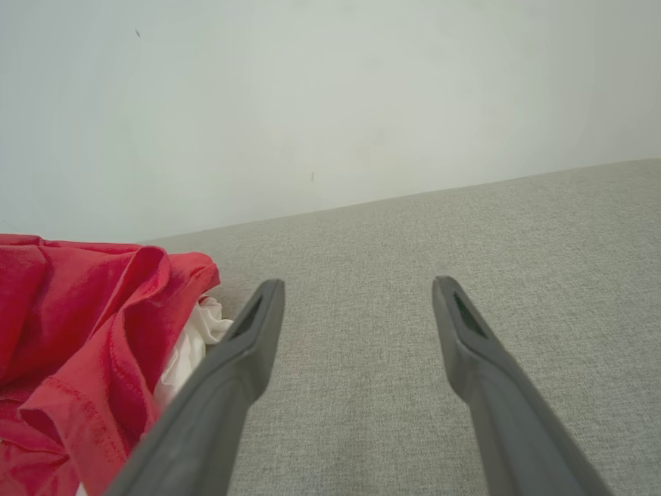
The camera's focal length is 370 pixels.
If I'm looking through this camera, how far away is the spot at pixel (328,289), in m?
0.288 m
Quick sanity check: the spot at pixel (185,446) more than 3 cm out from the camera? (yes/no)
Yes
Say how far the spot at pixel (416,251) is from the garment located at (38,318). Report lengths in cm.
25.9 cm
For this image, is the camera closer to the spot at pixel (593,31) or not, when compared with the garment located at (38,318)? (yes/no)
No
